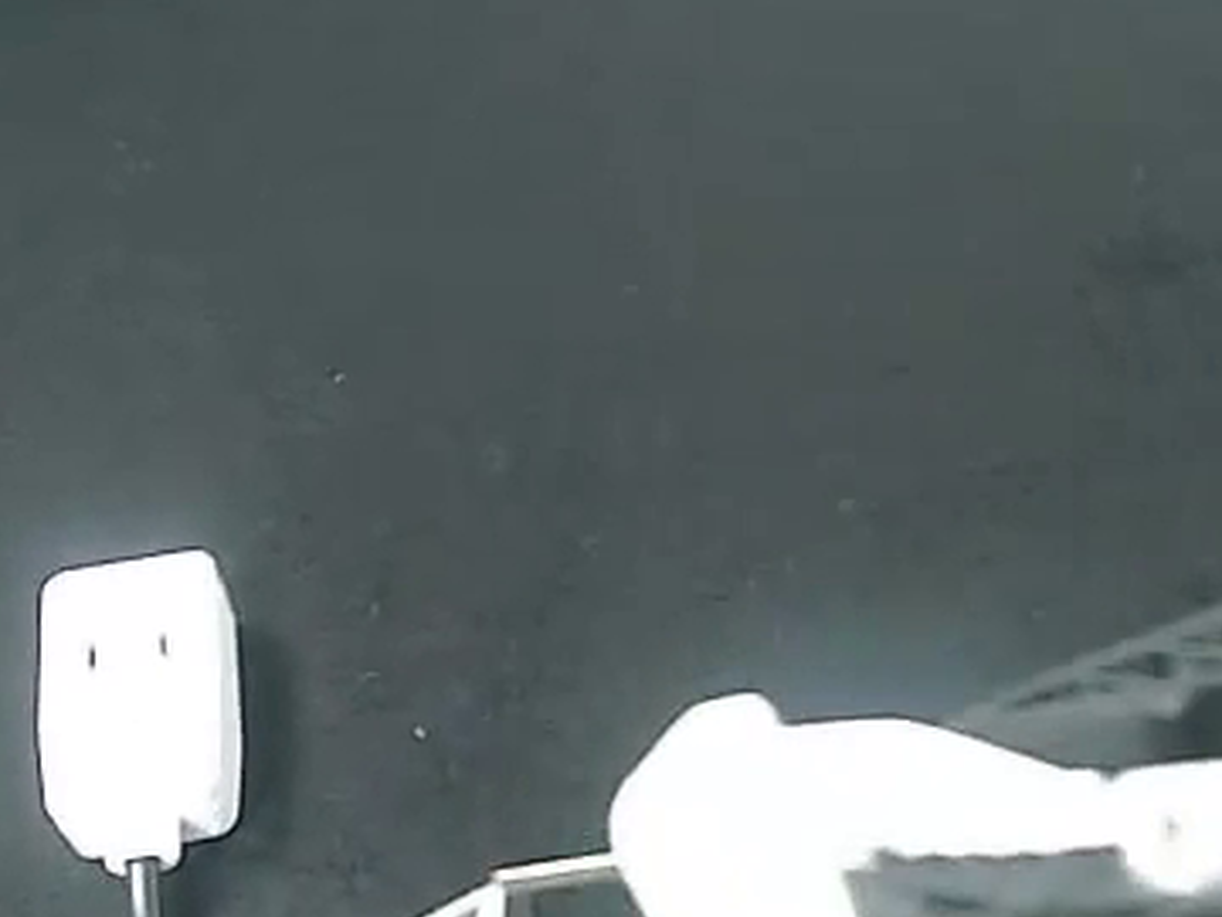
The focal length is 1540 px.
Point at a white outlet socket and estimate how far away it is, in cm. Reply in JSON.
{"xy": [137, 697], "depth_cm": 26.8}
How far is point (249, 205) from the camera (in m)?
0.377
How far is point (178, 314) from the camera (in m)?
0.354
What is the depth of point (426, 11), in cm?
42.5
